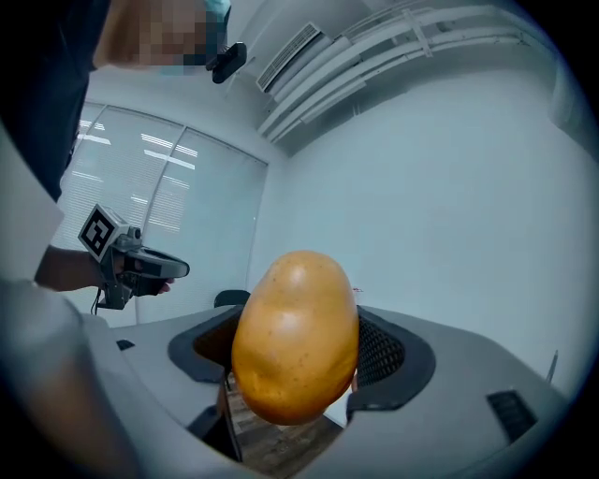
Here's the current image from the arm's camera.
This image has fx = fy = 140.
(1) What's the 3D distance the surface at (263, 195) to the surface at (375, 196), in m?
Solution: Straight line: 1.352 m.
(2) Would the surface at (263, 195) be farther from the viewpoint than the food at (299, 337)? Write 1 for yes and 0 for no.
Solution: 1
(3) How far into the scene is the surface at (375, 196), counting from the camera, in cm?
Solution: Somewhere near 94.3 cm.
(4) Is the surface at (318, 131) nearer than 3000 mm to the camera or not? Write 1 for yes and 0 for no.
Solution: 1
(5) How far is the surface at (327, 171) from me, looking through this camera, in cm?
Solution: Maybe 138.4 cm.
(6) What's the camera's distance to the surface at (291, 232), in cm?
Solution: It's roughly 159.6 cm from the lens.
